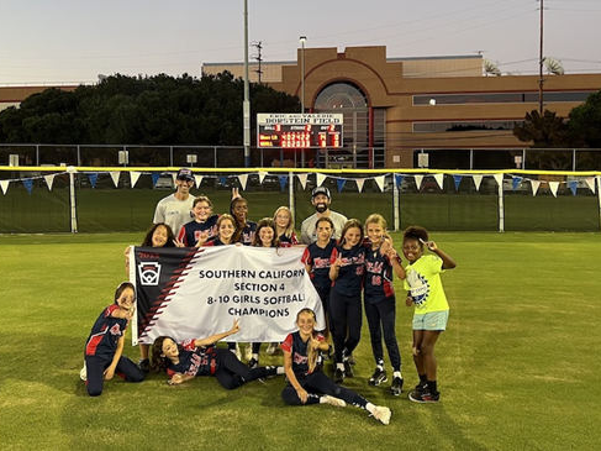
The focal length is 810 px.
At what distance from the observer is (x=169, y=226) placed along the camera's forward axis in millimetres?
9456

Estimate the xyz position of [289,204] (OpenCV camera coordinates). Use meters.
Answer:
(-0.39, -0.73, 28.05)

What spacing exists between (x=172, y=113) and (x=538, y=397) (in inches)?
2098

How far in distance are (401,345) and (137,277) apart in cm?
353

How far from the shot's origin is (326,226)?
28.2 ft

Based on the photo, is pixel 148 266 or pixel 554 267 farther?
pixel 554 267

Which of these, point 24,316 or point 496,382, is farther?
point 24,316

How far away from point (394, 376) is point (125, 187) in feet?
105

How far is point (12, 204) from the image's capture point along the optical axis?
83.7 ft

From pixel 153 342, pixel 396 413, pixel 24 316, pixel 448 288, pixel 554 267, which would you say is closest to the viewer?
pixel 396 413

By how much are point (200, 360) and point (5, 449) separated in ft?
8.96

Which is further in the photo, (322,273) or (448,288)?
(448,288)

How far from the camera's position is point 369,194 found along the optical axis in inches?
1310

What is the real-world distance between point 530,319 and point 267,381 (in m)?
5.18

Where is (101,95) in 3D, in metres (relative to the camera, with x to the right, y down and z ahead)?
(-16.26, -10.63, 65.32)

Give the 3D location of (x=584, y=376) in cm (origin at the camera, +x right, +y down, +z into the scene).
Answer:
(292, 155, 860)

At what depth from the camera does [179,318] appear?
877 cm

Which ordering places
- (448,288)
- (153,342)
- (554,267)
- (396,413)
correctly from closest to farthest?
(396,413) → (153,342) → (448,288) → (554,267)

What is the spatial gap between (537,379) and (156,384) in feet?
12.7

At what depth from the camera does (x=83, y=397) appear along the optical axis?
24.5 ft

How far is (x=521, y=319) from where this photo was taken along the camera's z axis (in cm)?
1198

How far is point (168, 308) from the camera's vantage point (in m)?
8.82

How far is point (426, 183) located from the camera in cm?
3787
